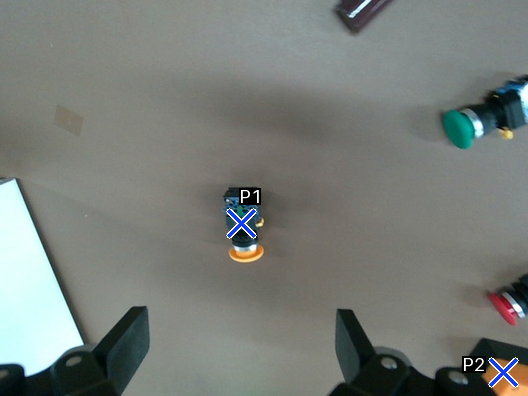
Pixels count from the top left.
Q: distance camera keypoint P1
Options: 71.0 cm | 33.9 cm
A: 33.9 cm
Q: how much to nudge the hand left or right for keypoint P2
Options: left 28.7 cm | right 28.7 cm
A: right 28.7 cm
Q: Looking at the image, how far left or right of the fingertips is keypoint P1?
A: left 1.4 cm
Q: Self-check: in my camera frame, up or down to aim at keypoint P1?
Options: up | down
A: up
